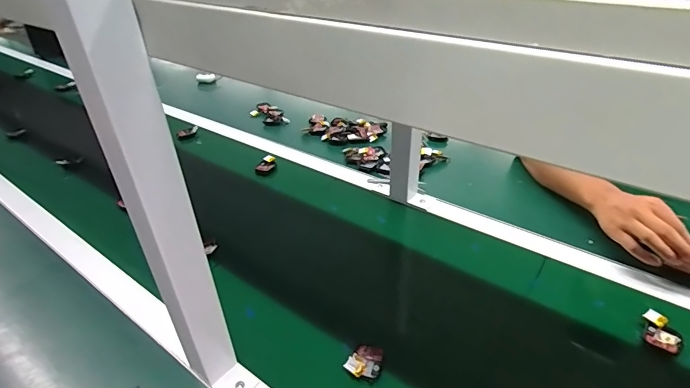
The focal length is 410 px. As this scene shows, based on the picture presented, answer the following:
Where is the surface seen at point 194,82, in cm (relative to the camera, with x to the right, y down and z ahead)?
(-47.4, -35.2, 130.1)

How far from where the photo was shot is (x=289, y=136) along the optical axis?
1.03 m

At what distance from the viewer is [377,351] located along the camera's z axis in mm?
490

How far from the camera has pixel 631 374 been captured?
498 mm

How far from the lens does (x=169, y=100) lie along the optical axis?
1.34 meters

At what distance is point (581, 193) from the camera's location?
0.68m

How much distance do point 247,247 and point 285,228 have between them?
76 millimetres

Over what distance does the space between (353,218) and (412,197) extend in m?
0.12

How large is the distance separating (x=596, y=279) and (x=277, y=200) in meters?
0.52

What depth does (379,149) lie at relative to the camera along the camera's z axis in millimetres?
908

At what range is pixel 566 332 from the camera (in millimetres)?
537

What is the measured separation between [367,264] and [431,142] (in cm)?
35.0

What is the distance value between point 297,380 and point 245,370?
6.2 cm

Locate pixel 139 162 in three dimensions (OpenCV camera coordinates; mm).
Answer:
(-162, -25, 326)

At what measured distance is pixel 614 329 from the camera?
0.52m

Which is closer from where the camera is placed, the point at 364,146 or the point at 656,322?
the point at 656,322

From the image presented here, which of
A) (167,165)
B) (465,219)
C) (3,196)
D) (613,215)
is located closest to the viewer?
(167,165)

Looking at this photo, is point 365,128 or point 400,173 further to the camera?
point 365,128

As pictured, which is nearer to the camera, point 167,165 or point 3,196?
point 167,165

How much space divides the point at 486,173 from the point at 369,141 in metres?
0.27

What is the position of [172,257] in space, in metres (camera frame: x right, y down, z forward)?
(-0.162, 0.060, 0.389)

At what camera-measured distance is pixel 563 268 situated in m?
0.60

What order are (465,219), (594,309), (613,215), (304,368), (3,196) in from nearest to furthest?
(304,368)
(594,309)
(613,215)
(465,219)
(3,196)
